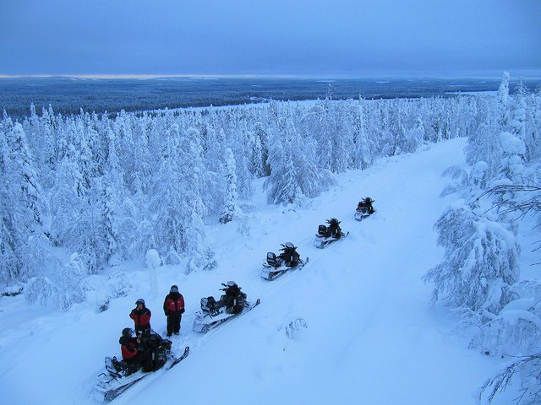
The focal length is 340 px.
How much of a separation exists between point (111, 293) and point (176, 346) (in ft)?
11.5

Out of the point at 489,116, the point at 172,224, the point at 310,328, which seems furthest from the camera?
the point at 489,116

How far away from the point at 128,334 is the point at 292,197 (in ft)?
57.7

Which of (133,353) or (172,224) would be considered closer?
(133,353)

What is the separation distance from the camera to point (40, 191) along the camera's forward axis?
23250 millimetres

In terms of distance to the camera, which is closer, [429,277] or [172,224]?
[429,277]

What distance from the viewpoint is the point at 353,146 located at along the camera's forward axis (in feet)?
130

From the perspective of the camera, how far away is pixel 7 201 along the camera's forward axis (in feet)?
57.1

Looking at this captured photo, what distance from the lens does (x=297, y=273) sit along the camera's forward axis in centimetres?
1223

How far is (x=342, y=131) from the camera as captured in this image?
1458 inches

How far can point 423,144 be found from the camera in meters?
52.5

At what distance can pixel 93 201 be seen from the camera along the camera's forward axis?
1720cm

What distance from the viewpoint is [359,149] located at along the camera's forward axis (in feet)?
135

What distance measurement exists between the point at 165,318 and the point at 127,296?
74.5 inches

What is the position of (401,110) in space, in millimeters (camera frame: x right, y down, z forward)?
(21087, -14945, 54750)

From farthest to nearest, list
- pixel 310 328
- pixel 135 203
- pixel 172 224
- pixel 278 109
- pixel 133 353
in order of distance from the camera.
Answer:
pixel 278 109, pixel 135 203, pixel 172 224, pixel 310 328, pixel 133 353

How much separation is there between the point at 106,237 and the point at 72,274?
595 centimetres

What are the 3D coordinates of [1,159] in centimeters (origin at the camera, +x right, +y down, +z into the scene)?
(-1479, -239, 1862)

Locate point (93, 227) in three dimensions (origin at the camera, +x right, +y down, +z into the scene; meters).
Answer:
(-8.75, 1.23, 16.75)

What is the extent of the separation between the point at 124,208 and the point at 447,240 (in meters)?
15.3

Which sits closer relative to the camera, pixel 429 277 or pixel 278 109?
pixel 429 277

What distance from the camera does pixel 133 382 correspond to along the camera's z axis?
7383 millimetres

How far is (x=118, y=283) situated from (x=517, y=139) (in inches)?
557
